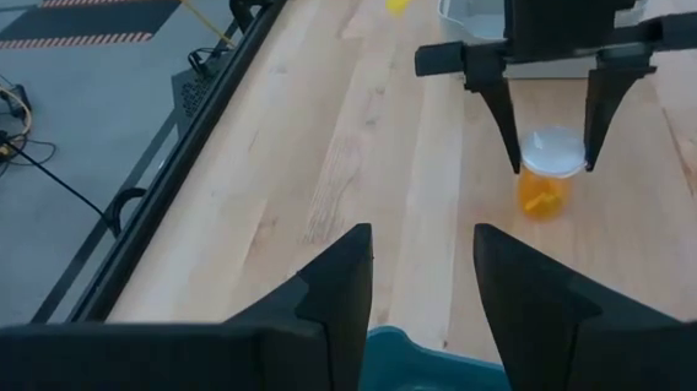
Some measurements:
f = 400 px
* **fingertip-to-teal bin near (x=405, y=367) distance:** 0.175m
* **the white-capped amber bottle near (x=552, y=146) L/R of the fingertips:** right
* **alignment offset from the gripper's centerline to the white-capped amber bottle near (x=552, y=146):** 0.108m right; 0.024m down
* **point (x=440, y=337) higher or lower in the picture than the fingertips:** lower
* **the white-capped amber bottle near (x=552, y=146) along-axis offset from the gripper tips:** 0.180m
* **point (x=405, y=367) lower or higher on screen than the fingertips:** lower
